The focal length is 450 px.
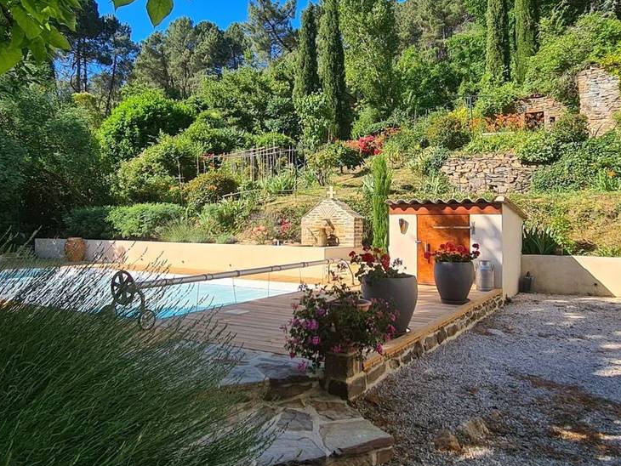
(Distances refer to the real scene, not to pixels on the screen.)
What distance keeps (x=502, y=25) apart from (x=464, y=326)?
1962 cm

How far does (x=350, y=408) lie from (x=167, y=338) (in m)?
1.75

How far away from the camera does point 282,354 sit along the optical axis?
4184mm

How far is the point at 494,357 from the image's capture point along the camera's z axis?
518 cm

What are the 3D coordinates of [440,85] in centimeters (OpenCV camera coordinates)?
(706, -808, 2421)

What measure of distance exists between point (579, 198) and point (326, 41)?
14.5 meters

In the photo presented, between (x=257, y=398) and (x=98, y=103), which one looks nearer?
(x=257, y=398)

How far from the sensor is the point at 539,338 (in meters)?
5.93

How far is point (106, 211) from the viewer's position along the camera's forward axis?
1502cm

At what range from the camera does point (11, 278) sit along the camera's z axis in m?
2.48

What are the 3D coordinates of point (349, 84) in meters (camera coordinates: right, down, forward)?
(2.07, -8.00, 23.83)

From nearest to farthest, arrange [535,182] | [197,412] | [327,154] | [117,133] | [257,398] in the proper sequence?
[197,412] → [257,398] → [535,182] → [327,154] → [117,133]

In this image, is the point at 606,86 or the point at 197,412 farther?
the point at 606,86

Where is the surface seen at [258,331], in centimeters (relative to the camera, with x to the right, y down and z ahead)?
(-58, 107, 509)

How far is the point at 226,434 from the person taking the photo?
1856 millimetres

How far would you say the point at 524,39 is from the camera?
19.4 m

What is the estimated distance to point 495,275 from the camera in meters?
8.00

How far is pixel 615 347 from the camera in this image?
5.55 metres

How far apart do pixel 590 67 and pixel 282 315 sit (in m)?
14.5

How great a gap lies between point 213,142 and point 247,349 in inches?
687

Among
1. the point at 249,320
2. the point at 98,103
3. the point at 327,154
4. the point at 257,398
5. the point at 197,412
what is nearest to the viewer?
the point at 197,412

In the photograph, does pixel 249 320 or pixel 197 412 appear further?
pixel 249 320

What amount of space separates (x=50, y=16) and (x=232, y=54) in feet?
126
